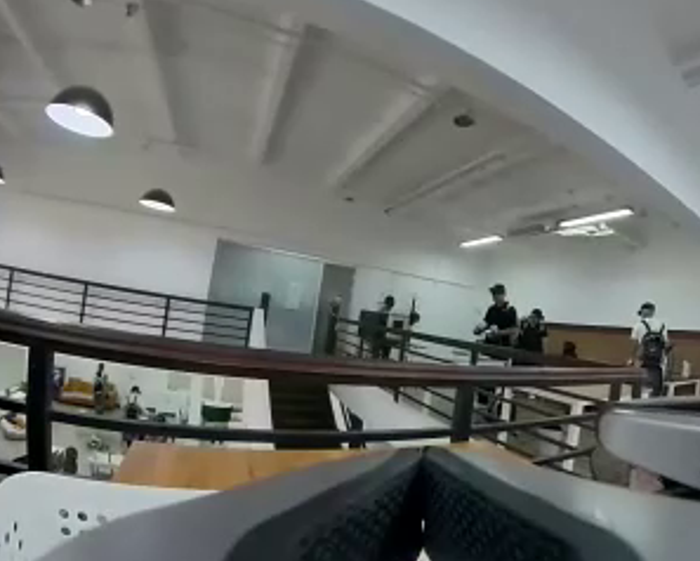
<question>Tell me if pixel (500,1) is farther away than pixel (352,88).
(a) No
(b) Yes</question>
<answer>a</answer>
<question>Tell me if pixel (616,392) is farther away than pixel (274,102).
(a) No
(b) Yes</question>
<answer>a</answer>
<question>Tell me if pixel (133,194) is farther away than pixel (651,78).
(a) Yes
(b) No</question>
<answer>a</answer>
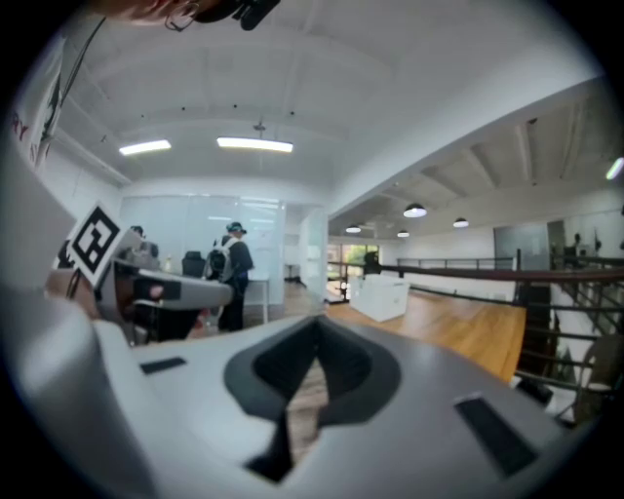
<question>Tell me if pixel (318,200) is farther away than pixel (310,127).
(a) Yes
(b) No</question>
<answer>a</answer>
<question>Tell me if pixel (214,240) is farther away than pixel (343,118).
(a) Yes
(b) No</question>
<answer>a</answer>
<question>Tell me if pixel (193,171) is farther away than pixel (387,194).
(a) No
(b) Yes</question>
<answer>a</answer>
